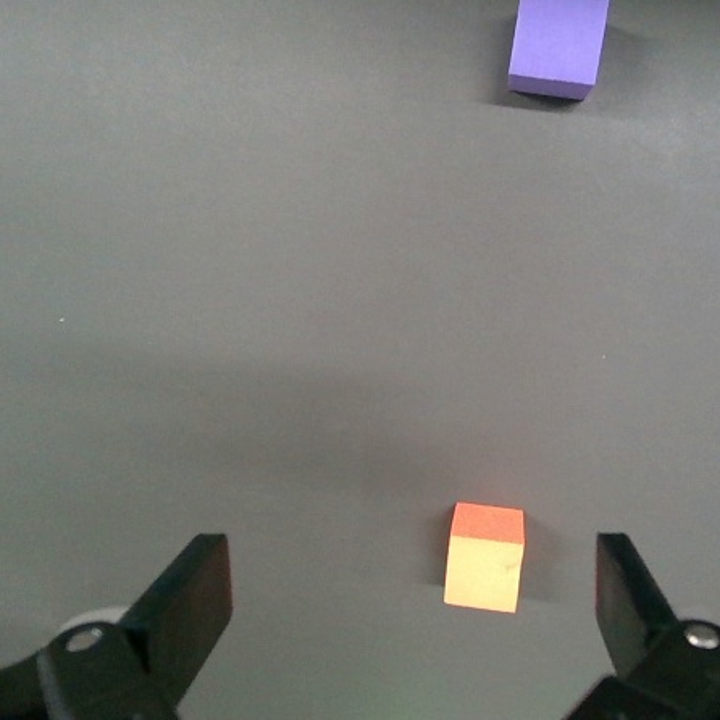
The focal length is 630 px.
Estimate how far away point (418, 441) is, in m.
0.557
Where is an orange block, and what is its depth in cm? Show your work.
Pixel: (486, 556)
Edge pixels: (478, 609), (491, 505)
Span in pixels = sqrt((491 - 478)^2 + (609 - 505)^2) = 105 px
True span ≈ 8.6 cm
Distance = focal length * true span / span in pixels = 630 * 8.6 / 105 = 51.6 cm
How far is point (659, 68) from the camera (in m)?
0.480
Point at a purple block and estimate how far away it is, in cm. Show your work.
Pixel: (560, 39)
Edge pixels: (514, 36), (600, 49)
Span in pixels = sqrt((600 - 514)^2 + (49 - 36)^2) = 87 px
True span ≈ 6.0 cm
Distance = focal length * true span / span in pixels = 630 * 6.0 / 87 = 43.4 cm
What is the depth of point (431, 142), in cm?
50.9
